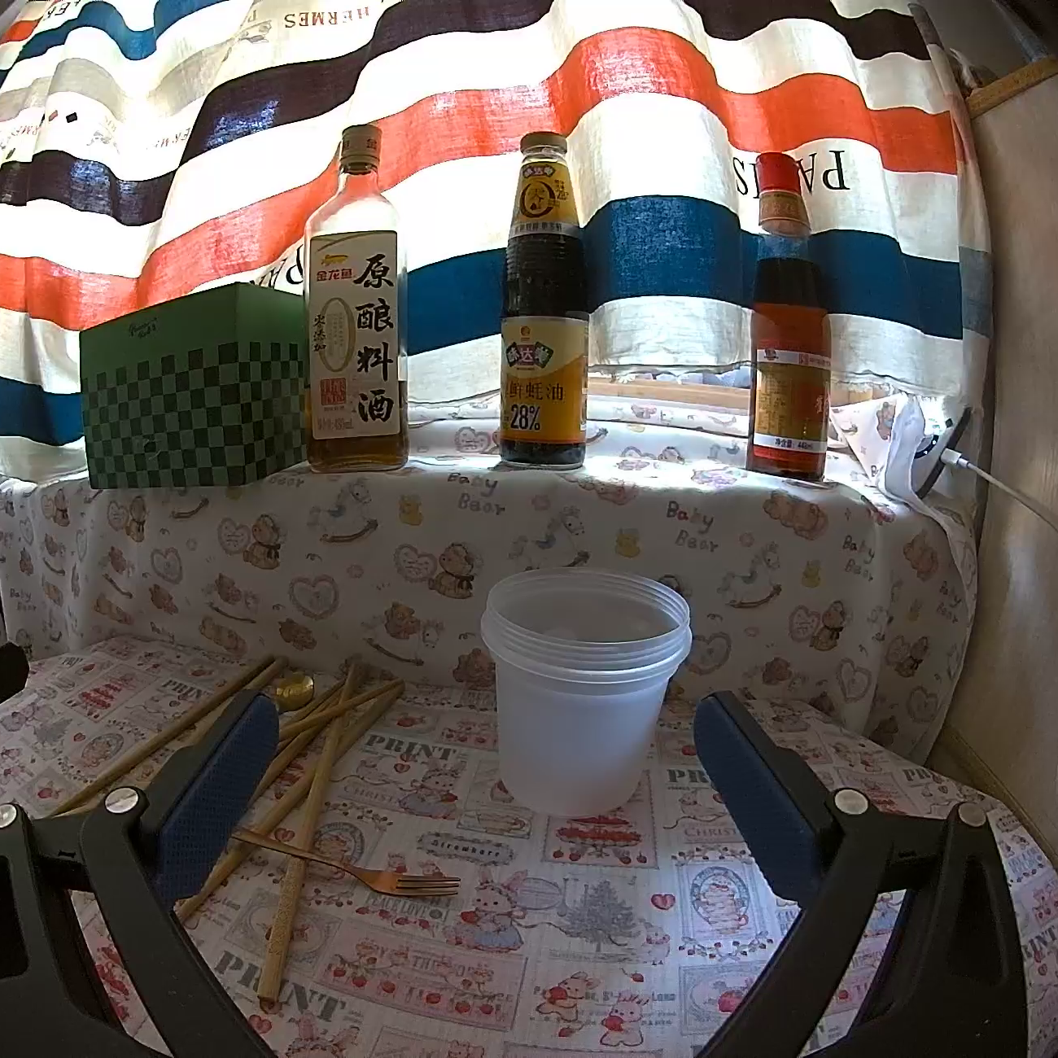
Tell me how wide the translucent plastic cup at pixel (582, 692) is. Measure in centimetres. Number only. 7.5
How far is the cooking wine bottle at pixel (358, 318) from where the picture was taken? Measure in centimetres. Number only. 28.8
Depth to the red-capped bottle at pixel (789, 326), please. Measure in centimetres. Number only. 27.7
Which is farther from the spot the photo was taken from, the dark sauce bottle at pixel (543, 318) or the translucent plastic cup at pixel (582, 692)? dark sauce bottle
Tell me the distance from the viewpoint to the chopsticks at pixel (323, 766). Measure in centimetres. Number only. 24.5
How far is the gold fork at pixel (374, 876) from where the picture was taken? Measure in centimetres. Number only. 18.0
